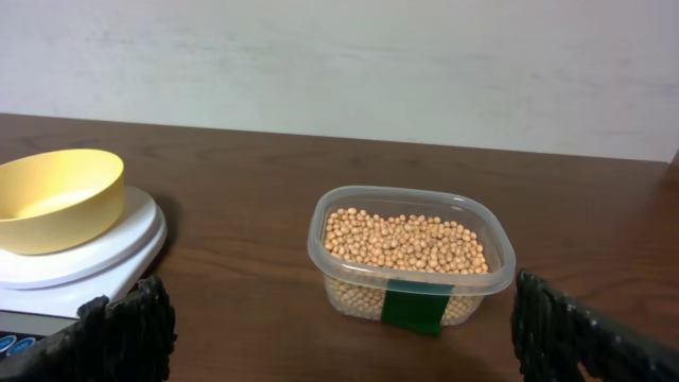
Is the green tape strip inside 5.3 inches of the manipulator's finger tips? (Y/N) N
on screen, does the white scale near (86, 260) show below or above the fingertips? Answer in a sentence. In the image, the white scale near (86, 260) is above the fingertips.
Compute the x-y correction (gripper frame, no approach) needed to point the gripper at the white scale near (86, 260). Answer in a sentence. Aligning the claw with the white scale near (86, 260) in the gripper's own frame takes 8.4 inches to the left and 4.1 inches down.
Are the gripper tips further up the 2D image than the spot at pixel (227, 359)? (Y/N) Y.
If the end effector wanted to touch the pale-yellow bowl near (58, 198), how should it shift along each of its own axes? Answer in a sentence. The gripper should go 11.0 inches to the left, 3.1 inches down and 9.1 inches forward.
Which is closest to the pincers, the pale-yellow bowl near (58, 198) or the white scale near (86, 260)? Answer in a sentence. Closest is the white scale.
